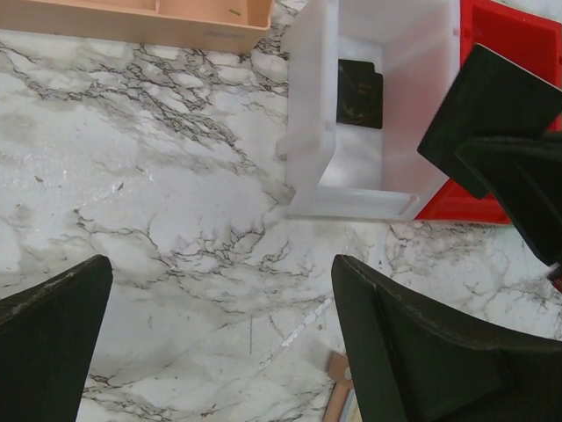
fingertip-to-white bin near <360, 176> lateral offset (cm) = right: 11.8
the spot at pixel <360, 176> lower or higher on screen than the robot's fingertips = higher
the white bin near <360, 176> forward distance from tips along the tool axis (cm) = 17.0
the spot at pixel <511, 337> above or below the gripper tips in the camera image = below
